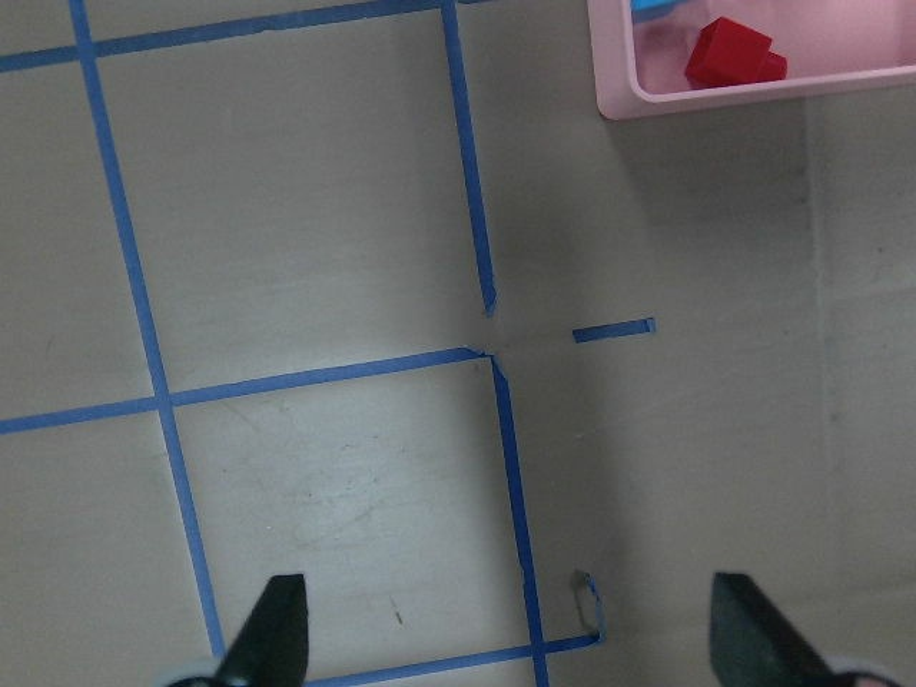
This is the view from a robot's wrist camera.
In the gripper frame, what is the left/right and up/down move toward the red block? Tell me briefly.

0.159m to the right and 0.212m up, then it's aligned.

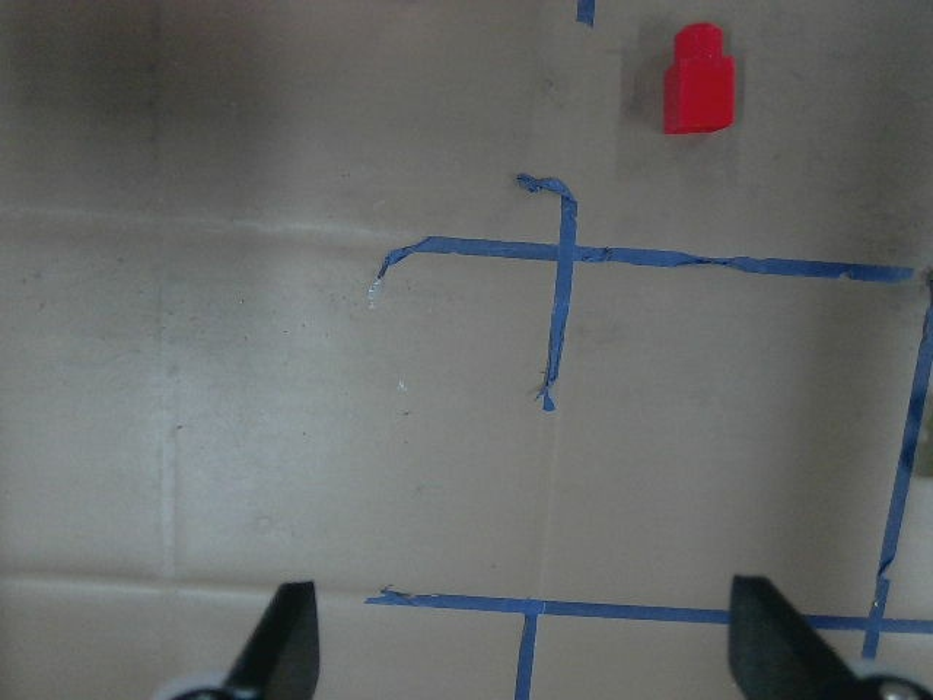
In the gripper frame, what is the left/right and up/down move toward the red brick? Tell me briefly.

0.115m to the right and 0.182m up, then it's aligned.

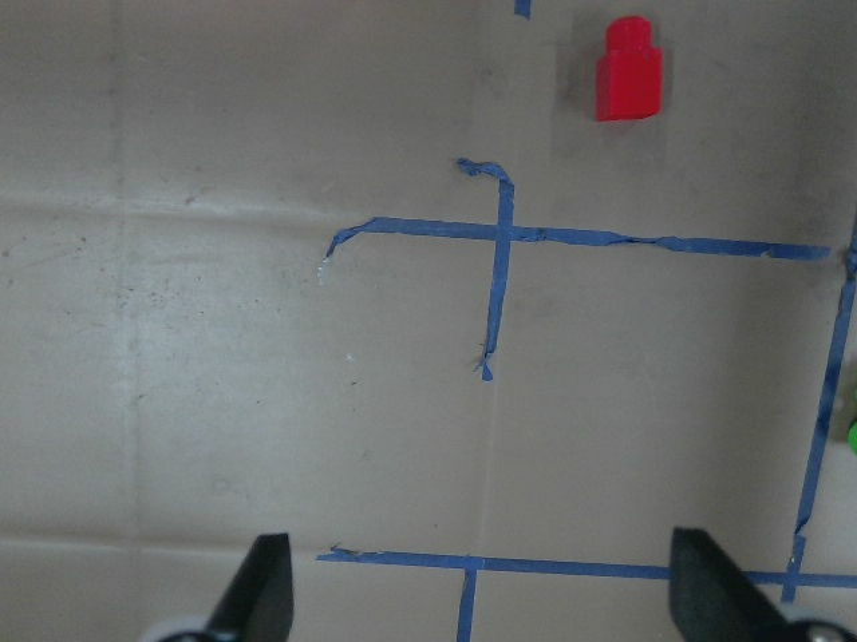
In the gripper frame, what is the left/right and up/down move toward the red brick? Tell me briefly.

0.104m to the right and 0.183m up, then it's aligned.

